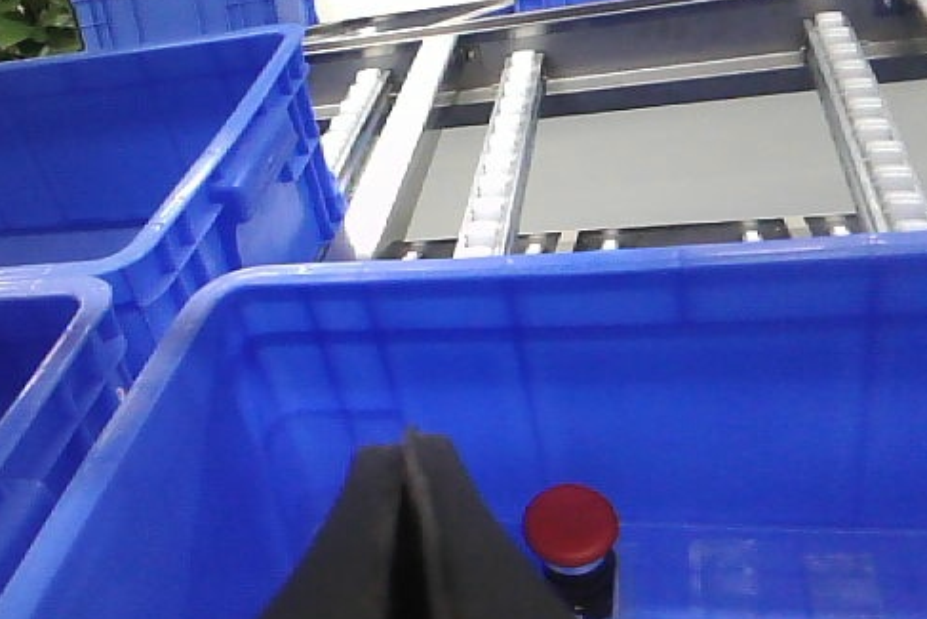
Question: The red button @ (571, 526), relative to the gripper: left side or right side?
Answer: right

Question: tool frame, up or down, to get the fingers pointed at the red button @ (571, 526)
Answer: down

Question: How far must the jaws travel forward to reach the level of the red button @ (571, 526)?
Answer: ~0.225 m

